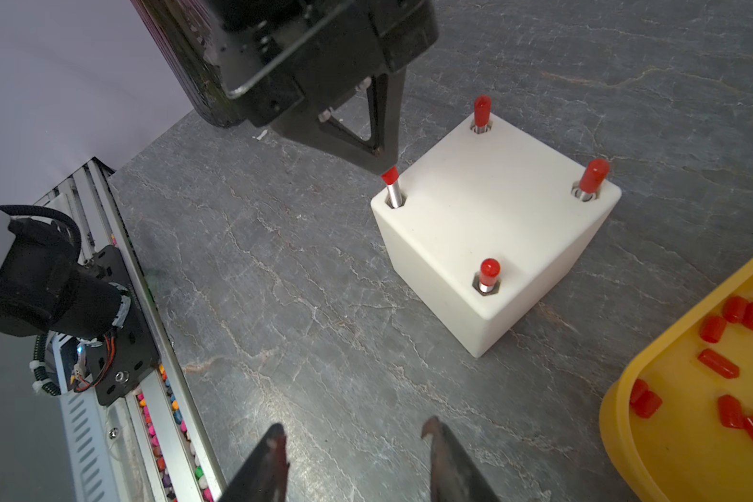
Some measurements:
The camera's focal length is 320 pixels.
Seen from the gripper's frame, the fingertips reach the white box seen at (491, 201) by moving 8.4 centimetres right, 2.8 centimetres up and 13.5 centimetres forward.
Seen from the gripper's frame, the fingertips reach the yellow tray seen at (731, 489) by moving 23.1 centimetres right, 11.9 centimetres down and 5.8 centimetres forward.
